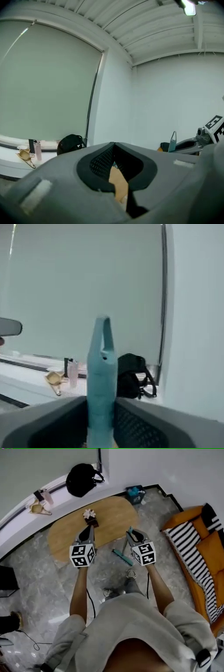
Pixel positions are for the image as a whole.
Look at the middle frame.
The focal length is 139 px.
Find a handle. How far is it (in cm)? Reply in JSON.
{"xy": [100, 363], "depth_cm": 9.3}
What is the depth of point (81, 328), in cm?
129.2
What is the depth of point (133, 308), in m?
1.183
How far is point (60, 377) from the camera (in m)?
1.289
